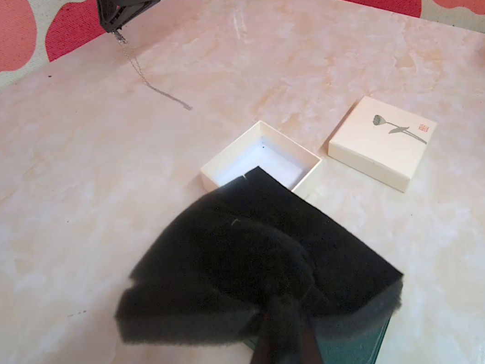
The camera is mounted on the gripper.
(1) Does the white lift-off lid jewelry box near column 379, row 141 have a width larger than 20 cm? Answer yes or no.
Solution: No
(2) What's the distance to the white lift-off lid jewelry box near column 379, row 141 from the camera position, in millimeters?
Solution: 323 mm
